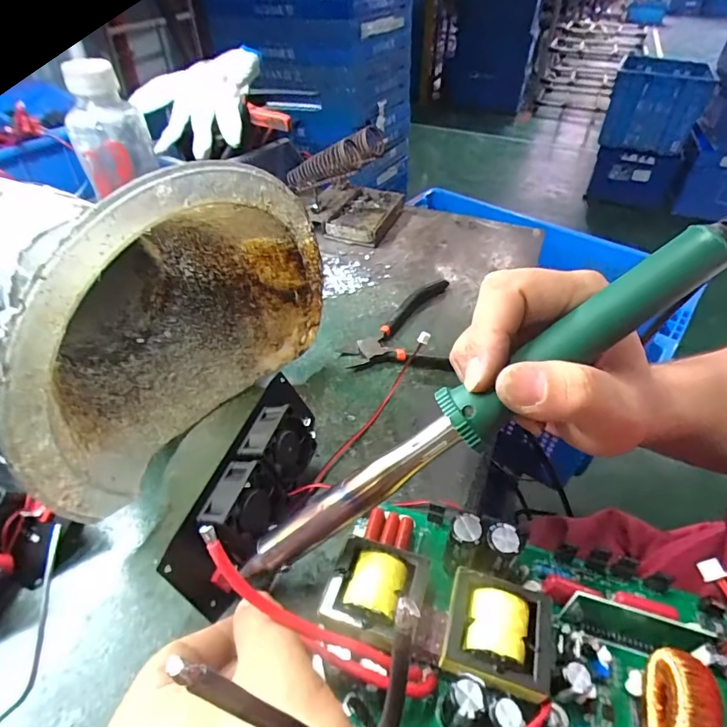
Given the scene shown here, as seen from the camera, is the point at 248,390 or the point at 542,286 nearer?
the point at 542,286

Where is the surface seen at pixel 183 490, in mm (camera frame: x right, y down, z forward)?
(-118, 83, 304)

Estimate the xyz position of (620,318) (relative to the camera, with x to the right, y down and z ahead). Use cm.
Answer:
(10.6, -1.9, 19.1)

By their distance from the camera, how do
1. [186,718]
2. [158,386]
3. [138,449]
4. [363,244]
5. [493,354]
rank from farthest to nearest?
[363,244], [158,386], [138,449], [493,354], [186,718]

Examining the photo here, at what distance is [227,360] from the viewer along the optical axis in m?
0.370

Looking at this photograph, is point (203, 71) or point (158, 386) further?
point (203, 71)

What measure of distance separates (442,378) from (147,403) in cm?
23.0

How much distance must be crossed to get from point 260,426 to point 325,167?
347 mm

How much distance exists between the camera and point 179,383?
35.9 cm

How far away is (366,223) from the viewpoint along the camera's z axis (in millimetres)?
544

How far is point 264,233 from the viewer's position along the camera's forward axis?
0.301 metres

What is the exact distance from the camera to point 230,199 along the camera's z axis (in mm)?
248

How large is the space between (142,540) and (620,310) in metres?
0.290

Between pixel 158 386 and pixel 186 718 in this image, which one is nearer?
pixel 186 718

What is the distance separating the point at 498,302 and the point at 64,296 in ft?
0.597

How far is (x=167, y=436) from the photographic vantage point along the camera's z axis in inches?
12.98

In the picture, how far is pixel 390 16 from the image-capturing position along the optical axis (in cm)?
157.0

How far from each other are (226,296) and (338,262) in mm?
189

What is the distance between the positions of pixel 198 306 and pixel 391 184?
1591mm

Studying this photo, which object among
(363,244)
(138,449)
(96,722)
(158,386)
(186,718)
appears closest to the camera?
(186,718)

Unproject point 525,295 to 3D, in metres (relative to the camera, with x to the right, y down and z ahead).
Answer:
(0.068, -0.028, 0.194)

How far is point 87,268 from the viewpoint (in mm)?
196

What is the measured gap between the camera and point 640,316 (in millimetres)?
190
